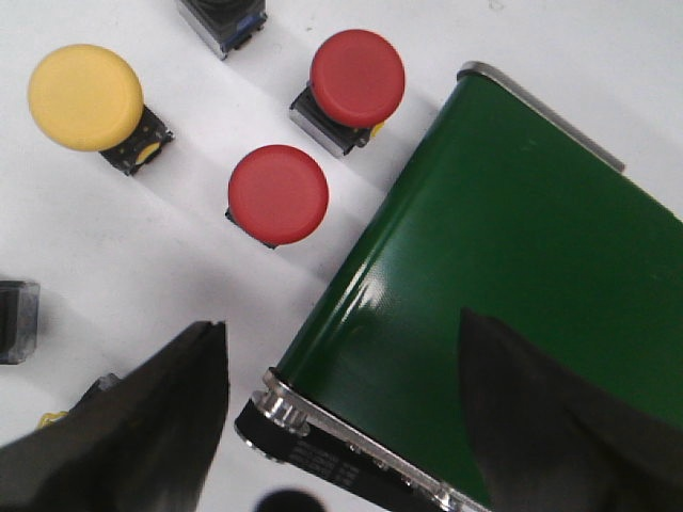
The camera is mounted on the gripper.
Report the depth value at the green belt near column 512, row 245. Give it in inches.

The depth is 8.8 in.

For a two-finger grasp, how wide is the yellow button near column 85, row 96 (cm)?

3.6 cm, roughly.

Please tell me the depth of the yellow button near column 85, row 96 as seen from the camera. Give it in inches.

7.4 in or so.

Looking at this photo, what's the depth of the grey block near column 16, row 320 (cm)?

Around 23.0 cm.

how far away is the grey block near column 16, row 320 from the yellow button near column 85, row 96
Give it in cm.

I'd say 10.8 cm.

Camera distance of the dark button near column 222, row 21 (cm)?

Estimated at 23.6 cm.

